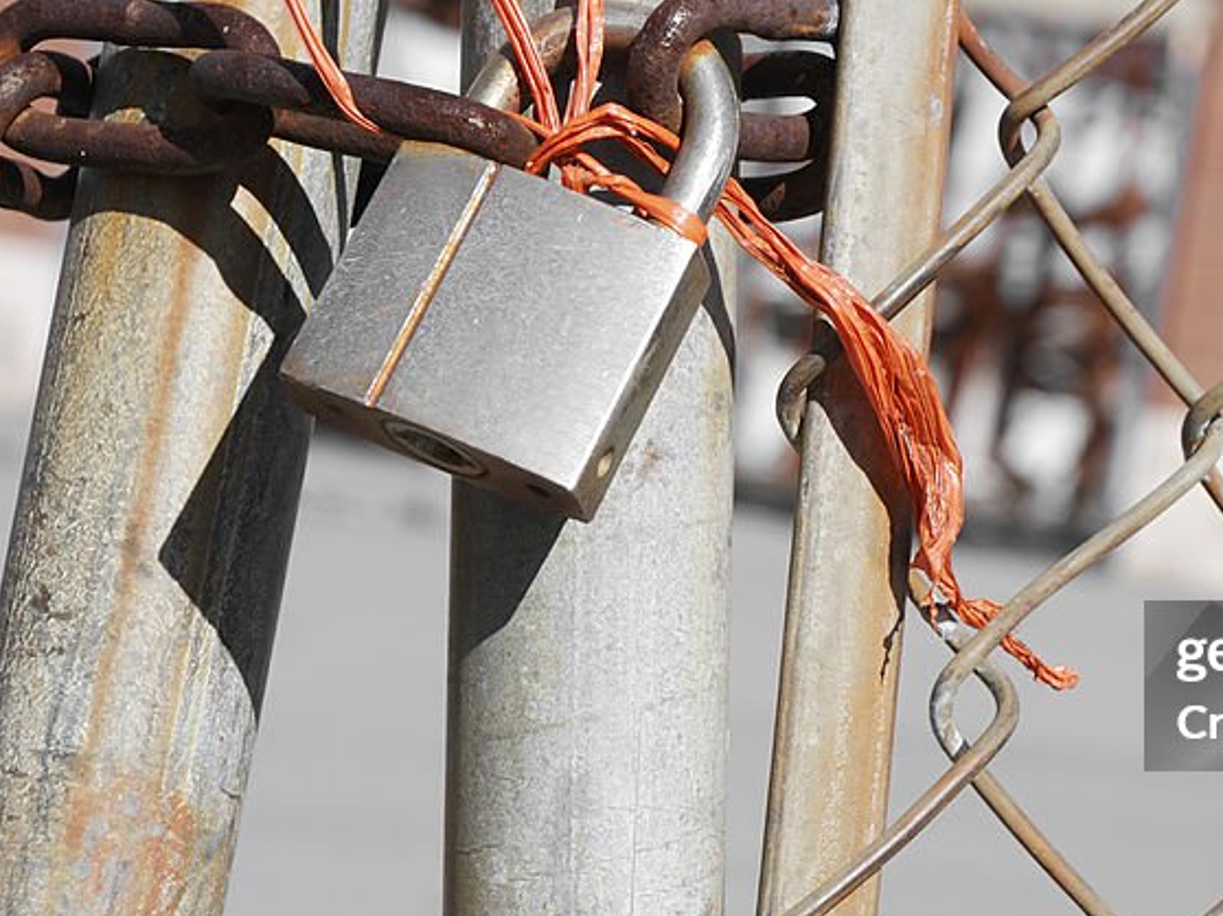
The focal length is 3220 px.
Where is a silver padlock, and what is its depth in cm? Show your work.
Location: (516, 314)
Edge pixels: (332, 421), (735, 161)
Apparent span = sqrt((735 - 332)**2 + (421 - 161)**2) = 480 px
True span ~ 7.7 cm
Distance from the camera = focal length * true span / apparent span = 3220 * 7.7 / 480 = 51.7 cm
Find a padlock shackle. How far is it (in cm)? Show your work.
Location: (704, 132)
Edge pixels: (700, 218), (711, 40)
Apparent span = sqrt((711 - 700)**2 + (218 - 40)**2) = 178 px
True span ~ 2.9 cm
Distance from the camera = focal length * true span / apparent span = 3220 * 2.9 / 178 = 52.5 cm
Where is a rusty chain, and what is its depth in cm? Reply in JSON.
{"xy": [310, 119], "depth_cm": 53.4}
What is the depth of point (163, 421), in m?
0.562
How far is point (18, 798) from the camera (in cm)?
56.3
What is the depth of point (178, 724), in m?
0.567
